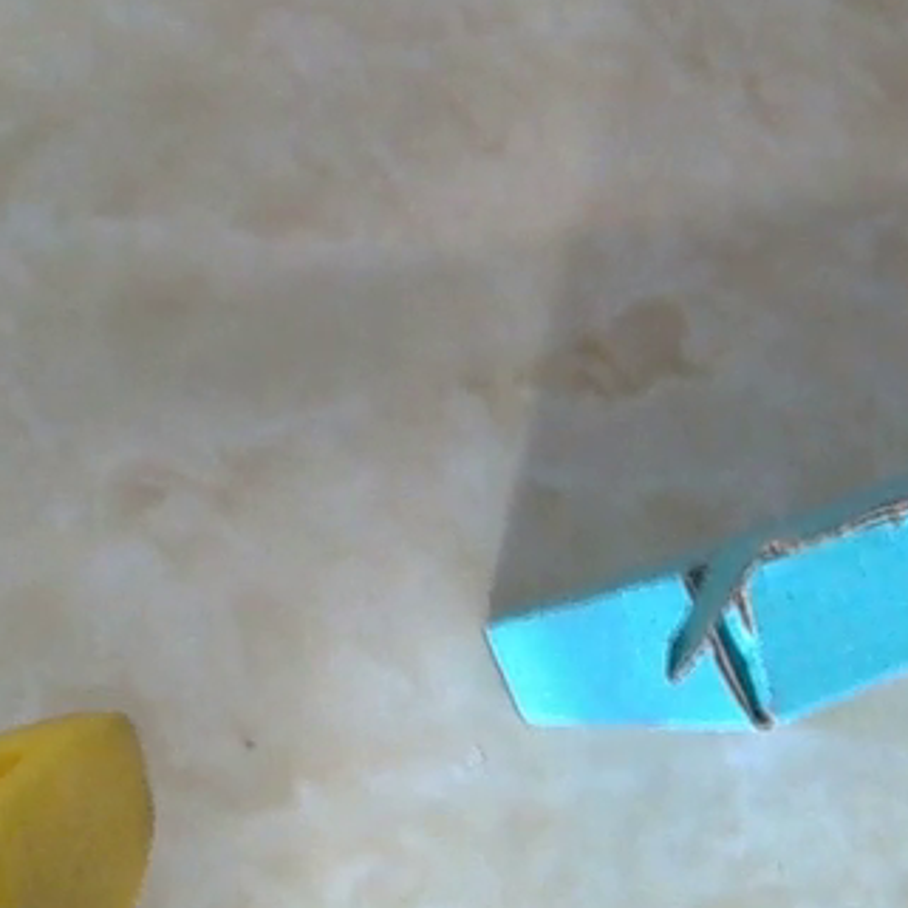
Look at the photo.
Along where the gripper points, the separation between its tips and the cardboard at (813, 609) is 82 millimetres.
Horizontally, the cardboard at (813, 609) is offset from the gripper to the right.
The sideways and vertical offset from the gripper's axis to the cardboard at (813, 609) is 40 millimetres to the right and 46 millimetres down.
